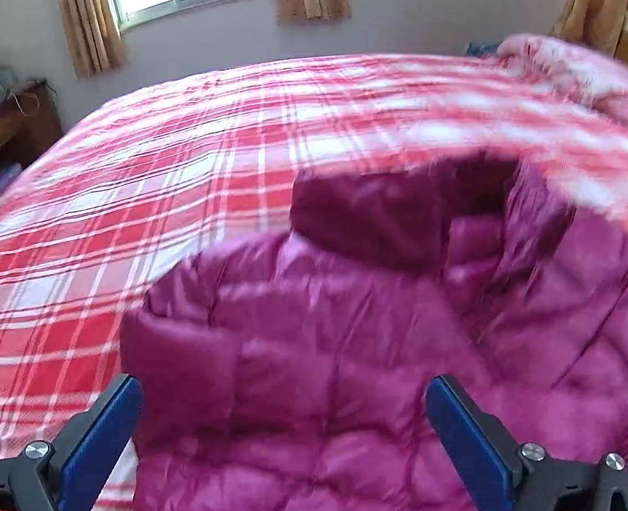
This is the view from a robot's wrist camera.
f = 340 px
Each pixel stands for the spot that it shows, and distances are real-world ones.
Prompt: Calculate the distance from the point at <408, 35> to the point at <266, 67>. Tell me briefly.
Response: About 118 cm.

Prompt: Estimate the camera's range to the point at <152, 337>. Tell me briefly.
Response: 16 cm, roughly.

Prompt: Is the point at <408, 35> less than 120 cm away from where the picture was taken?
Response: nope

Prompt: Quick check: how far is the point at <152, 337> from the point at <341, 152>? Tell me briefly.
Response: Roughly 32 cm.

Prompt: Which is at less depth: the point at <215, 159> or the point at <61, 252>? Tell me briefly.
Response: Closer: the point at <61, 252>

Prompt: Is the point at <266, 67> in front of the point at <341, 152>, as seen from the camera?
Response: nope

